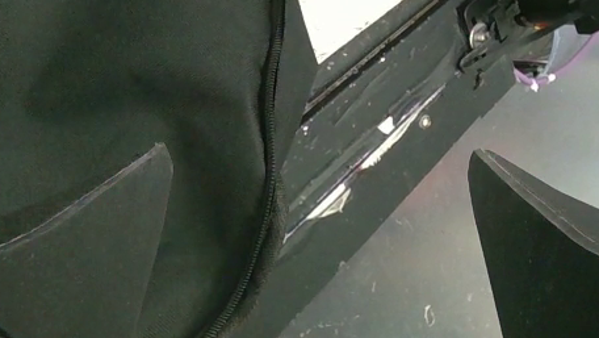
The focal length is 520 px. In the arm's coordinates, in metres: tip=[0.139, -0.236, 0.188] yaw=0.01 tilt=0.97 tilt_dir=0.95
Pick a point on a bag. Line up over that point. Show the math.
Bag: pixel (117, 63)
Where the gripper would land: (173, 114)
Offset right in the picture ≈ -0.018 m
Offset up in the picture ≈ 0.022 m
Picture right, in the arm's axes = (cos(yaw), sin(yaw)) = (cos(0.01), sin(0.01)) = (1.000, 0.010)
Picture up, in the arm's axes = (-sin(yaw), cos(yaw)) = (-0.010, 1.000)
Move = offset right × picture right + offset up × picture up = -0.018 × (1.000, 0.010) + 0.022 × (-0.010, 1.000) = (-0.018, 0.022) m
Goal = tip + move = (0.139, -0.236) + (-0.018, 0.022) = (0.121, -0.214) m
Distance to move = √((-0.018)² + 0.022²) = 0.028 m
Already lined up (within 0.02 m)? 0.028 ≥ 0.02, so no
